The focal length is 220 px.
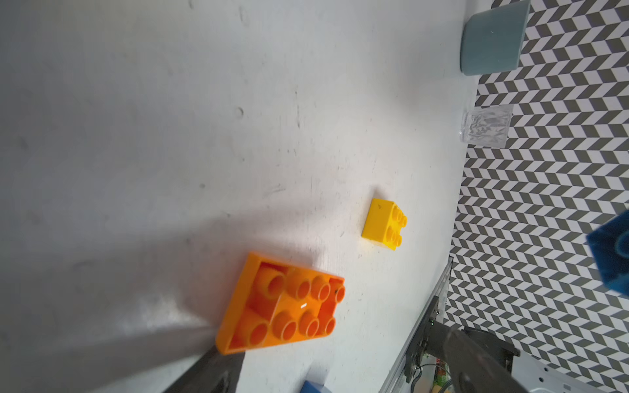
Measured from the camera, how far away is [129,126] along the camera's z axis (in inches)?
2.27

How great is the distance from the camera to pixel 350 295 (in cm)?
17.8

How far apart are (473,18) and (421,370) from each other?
0.579 m

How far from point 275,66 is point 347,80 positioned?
0.171ft

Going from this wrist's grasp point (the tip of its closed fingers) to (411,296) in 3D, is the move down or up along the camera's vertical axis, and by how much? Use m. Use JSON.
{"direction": "down", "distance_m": 0.079}

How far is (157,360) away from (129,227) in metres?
0.043

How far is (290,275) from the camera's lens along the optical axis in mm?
87

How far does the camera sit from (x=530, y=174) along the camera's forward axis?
0.523 m

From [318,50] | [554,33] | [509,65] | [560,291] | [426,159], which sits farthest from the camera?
[560,291]

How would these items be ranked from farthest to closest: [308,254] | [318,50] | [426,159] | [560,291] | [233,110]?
[560,291], [426,159], [308,254], [318,50], [233,110]

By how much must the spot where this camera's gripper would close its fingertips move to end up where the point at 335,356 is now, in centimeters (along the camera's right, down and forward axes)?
(0.3, 5.9, 7.9)

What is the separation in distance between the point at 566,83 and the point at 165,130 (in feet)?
2.334

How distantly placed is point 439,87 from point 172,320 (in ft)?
1.072

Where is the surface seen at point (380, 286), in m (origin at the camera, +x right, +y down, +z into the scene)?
(0.052, 0.075, 0.230)

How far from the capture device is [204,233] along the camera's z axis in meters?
0.078

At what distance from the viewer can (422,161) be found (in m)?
0.271

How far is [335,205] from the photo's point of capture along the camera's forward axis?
13.9 cm

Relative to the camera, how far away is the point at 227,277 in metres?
0.088

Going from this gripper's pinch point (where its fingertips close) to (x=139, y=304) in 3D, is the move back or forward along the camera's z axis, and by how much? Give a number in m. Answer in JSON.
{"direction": "back", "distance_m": 0.029}

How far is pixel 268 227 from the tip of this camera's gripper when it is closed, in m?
0.051

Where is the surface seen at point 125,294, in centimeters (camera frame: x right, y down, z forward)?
(-5.9, 2.3, 6.3)

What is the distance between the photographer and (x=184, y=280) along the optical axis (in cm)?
7.5

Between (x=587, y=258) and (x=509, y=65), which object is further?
(x=587, y=258)

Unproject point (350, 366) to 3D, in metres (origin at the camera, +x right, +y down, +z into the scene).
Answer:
(0.018, 0.135, 0.202)

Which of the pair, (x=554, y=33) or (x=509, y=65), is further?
(x=554, y=33)

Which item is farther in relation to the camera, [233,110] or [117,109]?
[233,110]

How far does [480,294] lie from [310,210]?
2.364 feet
